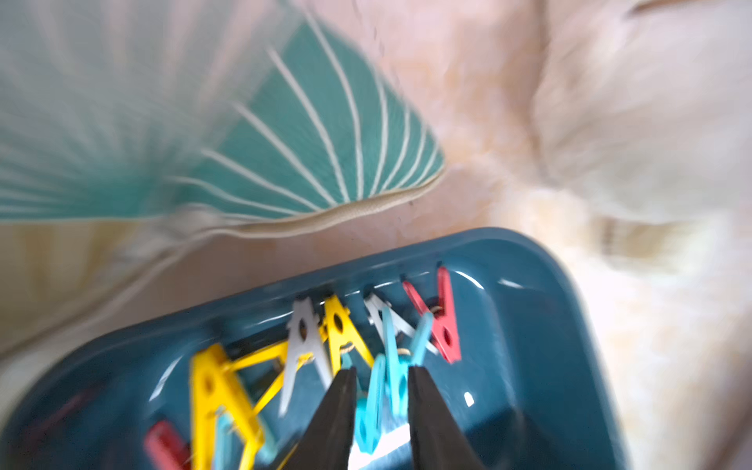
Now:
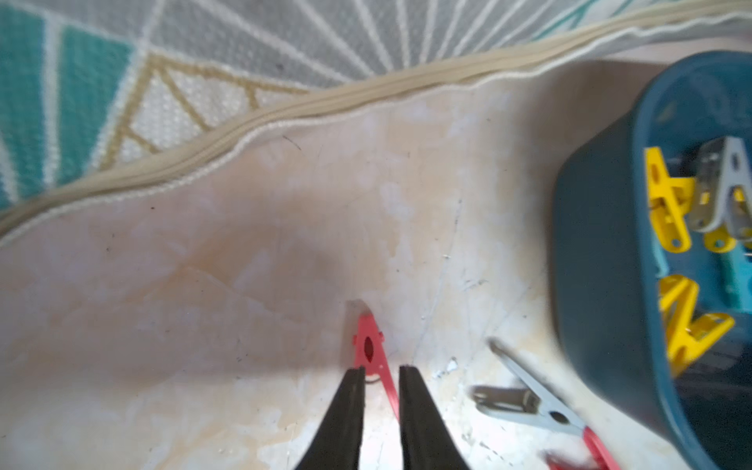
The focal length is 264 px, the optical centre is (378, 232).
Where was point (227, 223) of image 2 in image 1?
out of view
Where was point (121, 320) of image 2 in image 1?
out of view
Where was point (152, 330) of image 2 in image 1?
out of view
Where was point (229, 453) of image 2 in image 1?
out of view
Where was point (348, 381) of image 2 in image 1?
on the gripper
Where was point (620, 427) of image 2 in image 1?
out of view
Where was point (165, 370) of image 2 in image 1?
out of view
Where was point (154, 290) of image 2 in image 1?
out of view
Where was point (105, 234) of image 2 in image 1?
out of view
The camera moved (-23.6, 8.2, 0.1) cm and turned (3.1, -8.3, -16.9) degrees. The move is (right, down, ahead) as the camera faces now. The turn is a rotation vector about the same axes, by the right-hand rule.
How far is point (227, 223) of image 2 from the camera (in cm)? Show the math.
In image 1: out of view, so can't triangulate
Depth by eye ≈ 15.0 cm
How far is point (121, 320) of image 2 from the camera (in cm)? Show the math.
In image 1: out of view, so can't triangulate
Depth by eye ≈ 13.9 cm
